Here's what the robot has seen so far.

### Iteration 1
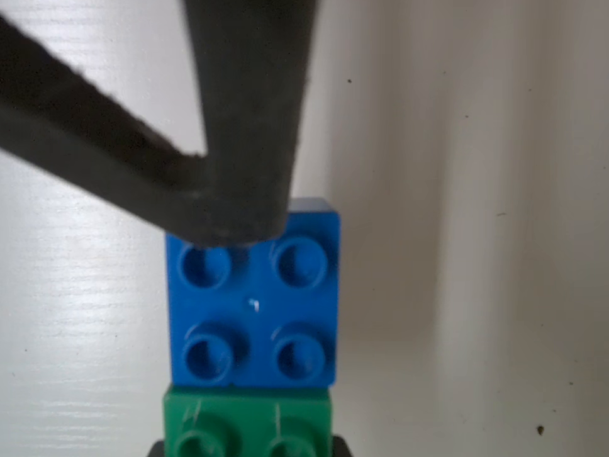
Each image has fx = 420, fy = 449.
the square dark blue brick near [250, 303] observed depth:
78 mm
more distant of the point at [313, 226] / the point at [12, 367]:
the point at [12, 367]
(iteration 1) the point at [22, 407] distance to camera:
173 mm
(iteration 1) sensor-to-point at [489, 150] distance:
178 mm

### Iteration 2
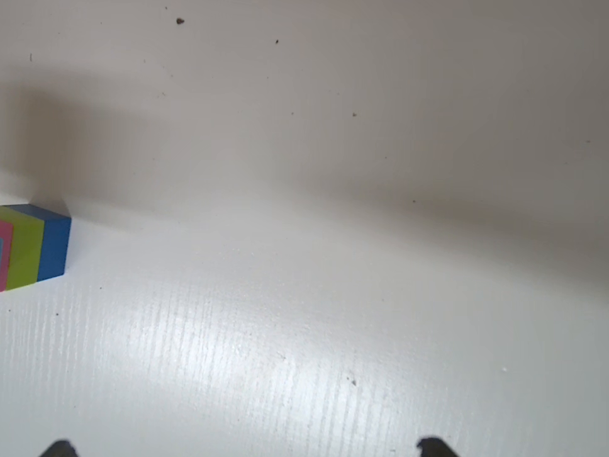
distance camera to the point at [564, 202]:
178 mm
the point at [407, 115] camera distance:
184 mm
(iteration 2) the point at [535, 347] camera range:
184 mm

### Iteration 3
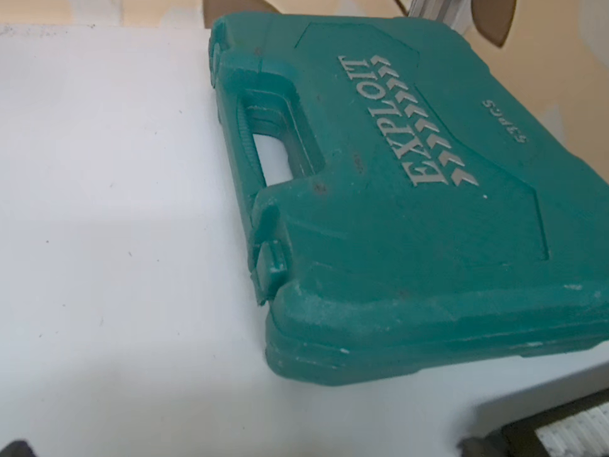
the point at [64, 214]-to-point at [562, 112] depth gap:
143 mm
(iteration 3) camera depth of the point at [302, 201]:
189 mm

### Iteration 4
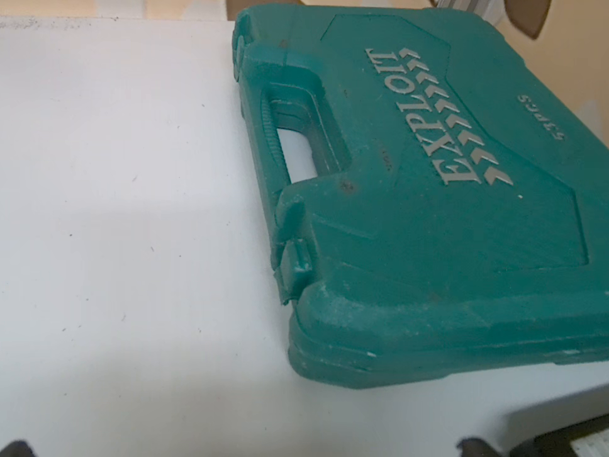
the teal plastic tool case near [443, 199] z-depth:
200 mm
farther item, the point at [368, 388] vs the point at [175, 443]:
the point at [368, 388]
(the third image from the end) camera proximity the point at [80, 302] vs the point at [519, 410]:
the point at [519, 410]
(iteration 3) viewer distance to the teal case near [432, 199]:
211 mm
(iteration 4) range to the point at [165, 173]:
249 mm
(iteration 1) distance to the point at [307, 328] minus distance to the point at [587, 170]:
-106 mm
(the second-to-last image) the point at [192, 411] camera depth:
170 mm
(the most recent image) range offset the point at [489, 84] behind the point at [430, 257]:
113 mm
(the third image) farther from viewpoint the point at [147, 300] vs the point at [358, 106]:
the point at [358, 106]
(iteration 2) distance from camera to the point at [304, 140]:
191 mm
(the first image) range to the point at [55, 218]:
159 mm
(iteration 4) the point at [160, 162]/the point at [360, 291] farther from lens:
the point at [160, 162]
